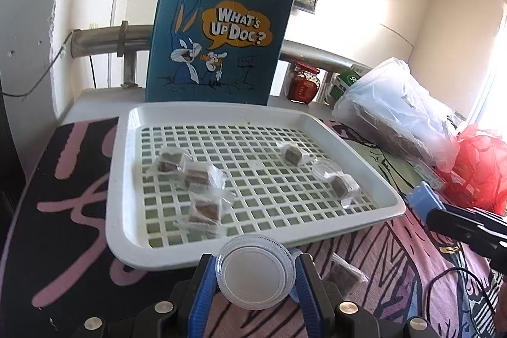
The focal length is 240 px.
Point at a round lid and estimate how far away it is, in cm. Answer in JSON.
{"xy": [255, 267], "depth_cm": 12.4}
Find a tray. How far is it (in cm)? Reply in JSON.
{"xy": [282, 203], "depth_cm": 24.9}
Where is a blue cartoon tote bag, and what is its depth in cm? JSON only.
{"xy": [222, 16], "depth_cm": 36.1}
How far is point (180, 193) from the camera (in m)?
0.224
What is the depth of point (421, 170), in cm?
43.0
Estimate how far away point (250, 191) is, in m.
0.252
